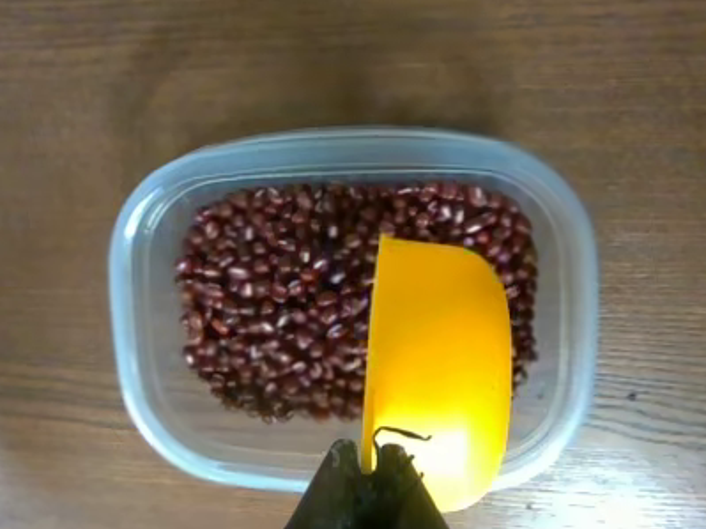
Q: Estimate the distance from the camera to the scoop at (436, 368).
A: The camera depth at the scoop at (436, 368) is 0.111m.
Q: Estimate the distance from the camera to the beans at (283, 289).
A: The camera depth at the beans at (283, 289) is 0.216m.
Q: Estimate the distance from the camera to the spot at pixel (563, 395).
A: The camera depth at the spot at pixel (563, 395) is 0.183m.
